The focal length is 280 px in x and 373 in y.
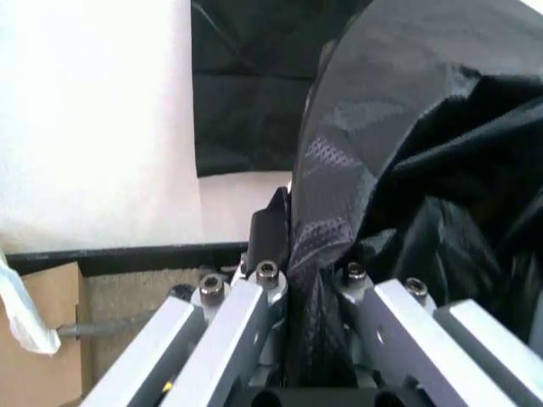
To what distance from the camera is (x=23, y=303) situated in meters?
0.38

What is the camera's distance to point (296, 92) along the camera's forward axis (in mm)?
401

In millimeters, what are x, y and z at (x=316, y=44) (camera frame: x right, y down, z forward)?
(62, -166, 376)

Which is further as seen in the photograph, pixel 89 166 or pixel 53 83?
pixel 89 166

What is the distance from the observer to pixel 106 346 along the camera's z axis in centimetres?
46.1

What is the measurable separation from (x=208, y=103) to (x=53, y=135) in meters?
0.23

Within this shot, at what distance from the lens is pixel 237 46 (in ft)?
1.16

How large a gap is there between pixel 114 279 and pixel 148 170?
20.3cm

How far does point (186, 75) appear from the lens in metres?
0.39

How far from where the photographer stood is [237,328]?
0.232 ft

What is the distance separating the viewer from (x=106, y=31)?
0.34 m

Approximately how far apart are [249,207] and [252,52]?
232 millimetres

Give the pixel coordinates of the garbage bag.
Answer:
[398,153]

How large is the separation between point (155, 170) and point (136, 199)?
0.06 meters

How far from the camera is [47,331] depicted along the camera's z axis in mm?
380

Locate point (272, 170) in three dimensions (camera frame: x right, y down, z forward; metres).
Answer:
(0.003, -0.044, 0.452)

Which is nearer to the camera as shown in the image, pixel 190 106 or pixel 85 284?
pixel 190 106

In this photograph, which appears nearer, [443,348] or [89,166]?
[443,348]
